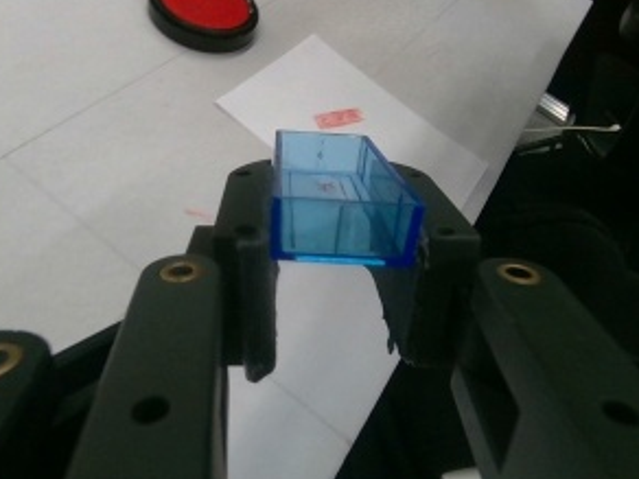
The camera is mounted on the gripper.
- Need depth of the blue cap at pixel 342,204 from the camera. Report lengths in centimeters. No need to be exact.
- Estimated at 9 centimeters.
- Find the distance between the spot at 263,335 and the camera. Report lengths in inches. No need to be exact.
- Somewhere near 4 inches.
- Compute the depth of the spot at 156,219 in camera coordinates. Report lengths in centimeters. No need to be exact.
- About 22 centimeters.
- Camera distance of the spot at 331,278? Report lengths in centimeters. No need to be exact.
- 24 centimeters or so.
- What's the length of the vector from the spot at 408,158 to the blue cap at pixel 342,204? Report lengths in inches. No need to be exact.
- Estimated: 9 inches.
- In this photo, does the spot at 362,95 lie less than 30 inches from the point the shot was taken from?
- Yes.
